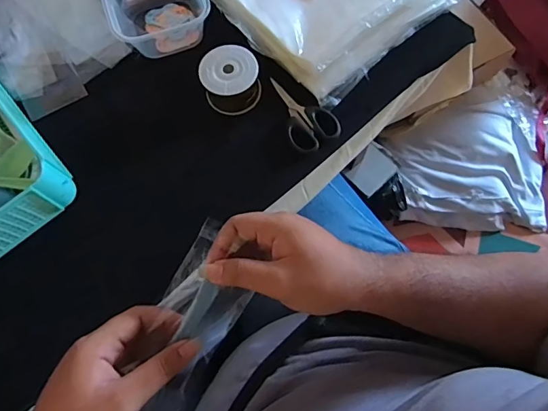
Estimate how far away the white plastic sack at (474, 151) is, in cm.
103.9
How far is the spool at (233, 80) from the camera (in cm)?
52.1
